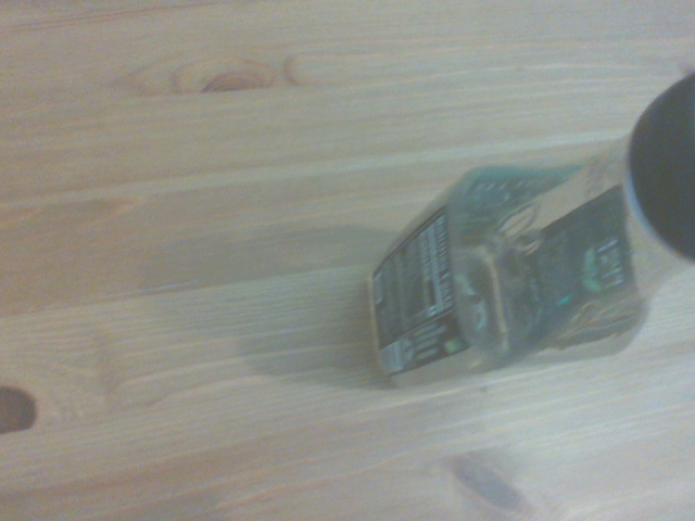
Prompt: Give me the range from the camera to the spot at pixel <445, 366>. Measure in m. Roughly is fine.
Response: 0.25 m

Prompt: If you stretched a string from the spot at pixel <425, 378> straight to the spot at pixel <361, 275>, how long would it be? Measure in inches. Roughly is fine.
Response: 3 in

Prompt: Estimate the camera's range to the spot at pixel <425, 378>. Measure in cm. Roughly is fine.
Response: 27 cm

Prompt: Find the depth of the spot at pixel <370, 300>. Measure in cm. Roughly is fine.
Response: 33 cm

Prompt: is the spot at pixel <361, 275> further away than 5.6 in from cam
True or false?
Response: true

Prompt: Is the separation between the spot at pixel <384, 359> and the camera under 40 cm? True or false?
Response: true

